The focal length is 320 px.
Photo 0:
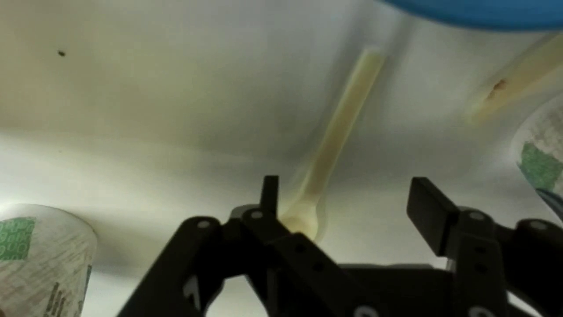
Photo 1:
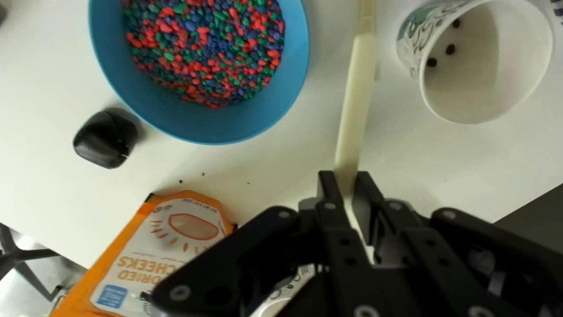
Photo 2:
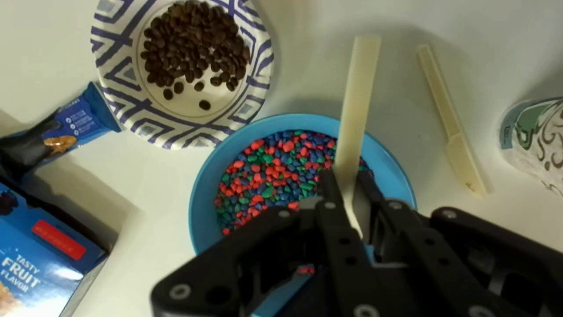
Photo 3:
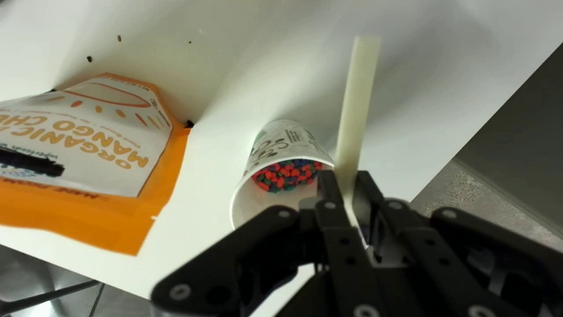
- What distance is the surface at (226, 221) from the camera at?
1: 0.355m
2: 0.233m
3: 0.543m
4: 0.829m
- 1: 0.355m
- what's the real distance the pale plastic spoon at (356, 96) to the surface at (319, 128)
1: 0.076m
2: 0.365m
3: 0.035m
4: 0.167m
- 4: 0.167m
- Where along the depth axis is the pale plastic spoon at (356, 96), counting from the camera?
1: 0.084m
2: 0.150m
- 2: 0.150m
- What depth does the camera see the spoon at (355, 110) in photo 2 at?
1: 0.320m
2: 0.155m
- 2: 0.155m
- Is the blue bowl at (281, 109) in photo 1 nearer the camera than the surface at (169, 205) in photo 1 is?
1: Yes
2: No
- 1: Yes
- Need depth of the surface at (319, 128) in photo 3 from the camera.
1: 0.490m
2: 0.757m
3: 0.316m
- 3: 0.316m
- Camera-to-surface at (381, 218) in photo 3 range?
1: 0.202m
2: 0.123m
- 2: 0.123m
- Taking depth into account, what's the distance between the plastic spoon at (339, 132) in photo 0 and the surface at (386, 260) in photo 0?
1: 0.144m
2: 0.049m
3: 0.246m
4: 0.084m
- 1: 0.144m
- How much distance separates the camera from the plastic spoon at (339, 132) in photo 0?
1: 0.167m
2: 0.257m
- 1: 0.167m
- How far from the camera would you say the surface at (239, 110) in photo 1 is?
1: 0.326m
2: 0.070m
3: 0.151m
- 1: 0.326m
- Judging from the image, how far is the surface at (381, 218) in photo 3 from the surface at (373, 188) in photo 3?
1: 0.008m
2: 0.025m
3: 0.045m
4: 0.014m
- 2: 0.025m
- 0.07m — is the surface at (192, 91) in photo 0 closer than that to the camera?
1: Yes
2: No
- 2: No
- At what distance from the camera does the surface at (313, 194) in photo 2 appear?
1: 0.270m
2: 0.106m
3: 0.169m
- 1: 0.270m
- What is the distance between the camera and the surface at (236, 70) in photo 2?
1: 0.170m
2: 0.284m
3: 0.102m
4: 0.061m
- 2: 0.284m
